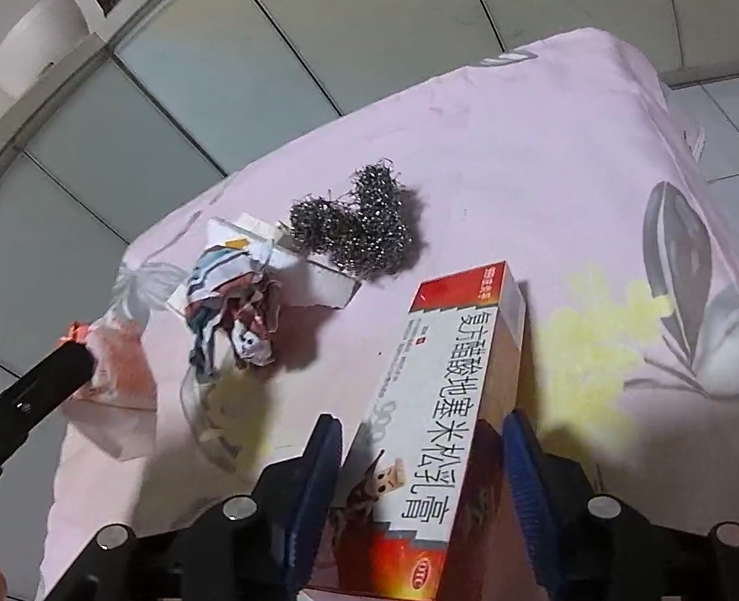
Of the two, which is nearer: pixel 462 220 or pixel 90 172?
pixel 462 220

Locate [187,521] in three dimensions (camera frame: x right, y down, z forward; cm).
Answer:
(-10.9, 12.6, 22.1)

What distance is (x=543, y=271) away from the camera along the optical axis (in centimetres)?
18.7

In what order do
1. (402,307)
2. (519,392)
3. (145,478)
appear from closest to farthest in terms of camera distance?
(519,392) < (402,307) < (145,478)

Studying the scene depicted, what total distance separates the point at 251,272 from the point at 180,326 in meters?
0.16

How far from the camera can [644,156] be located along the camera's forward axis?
178 millimetres

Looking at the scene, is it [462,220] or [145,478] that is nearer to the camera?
[462,220]

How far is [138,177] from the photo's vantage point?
904 millimetres

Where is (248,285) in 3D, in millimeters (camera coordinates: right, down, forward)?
(-59, -7, 210)

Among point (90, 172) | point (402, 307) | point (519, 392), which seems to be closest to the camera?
point (519, 392)

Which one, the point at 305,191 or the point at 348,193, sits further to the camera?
the point at 305,191

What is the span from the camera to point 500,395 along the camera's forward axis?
0.440 ft

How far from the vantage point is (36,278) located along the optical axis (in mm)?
648

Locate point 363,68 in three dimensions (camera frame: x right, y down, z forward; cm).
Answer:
(-2.4, -50.3, 88.1)

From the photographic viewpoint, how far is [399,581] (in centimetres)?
8.5

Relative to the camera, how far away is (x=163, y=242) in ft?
1.39

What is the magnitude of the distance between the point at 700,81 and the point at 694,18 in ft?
0.57

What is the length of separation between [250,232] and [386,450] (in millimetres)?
181

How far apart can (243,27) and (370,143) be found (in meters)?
0.74

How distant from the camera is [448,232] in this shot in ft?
0.76

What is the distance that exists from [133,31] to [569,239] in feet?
3.54

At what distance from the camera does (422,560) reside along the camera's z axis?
8.8cm

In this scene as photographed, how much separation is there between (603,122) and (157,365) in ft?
1.13
